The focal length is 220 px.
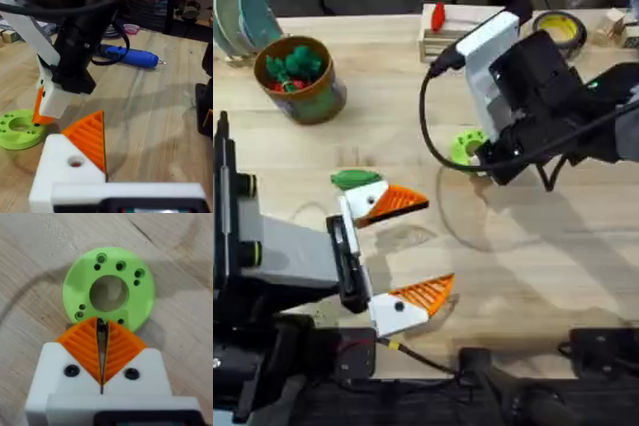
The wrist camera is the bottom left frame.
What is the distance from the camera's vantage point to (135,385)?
0.427 feet

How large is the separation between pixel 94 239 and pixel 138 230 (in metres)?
0.04

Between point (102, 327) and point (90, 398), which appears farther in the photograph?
point (102, 327)

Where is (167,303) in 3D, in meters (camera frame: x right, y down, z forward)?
(0.063, -0.016, 0.229)

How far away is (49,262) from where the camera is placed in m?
0.21

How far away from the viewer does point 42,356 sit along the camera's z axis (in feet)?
0.49

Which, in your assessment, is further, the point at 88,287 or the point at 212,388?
the point at 212,388

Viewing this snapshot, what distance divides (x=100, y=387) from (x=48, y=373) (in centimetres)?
3.5

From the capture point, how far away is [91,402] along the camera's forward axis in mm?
107

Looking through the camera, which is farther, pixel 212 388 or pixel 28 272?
pixel 212 388

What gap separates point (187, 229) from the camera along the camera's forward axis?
0.22 m

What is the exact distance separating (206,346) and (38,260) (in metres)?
0.20

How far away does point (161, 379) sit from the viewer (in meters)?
0.14

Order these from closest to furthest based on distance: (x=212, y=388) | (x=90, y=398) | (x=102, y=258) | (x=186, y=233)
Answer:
(x=90, y=398), (x=102, y=258), (x=186, y=233), (x=212, y=388)

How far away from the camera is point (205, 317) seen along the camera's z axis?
0.24 meters

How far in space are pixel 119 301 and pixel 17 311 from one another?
0.342ft

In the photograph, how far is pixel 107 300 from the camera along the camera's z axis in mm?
220

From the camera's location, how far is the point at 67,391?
124mm

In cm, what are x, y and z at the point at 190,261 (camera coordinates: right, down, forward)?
(8.5, -5.9, 22.3)

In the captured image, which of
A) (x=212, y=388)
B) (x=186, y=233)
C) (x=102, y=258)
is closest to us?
(x=102, y=258)

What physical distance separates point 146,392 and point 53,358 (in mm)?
66

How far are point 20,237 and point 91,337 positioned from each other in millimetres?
121

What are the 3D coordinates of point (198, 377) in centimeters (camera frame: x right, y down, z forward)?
(10.2, 6.5, 24.9)
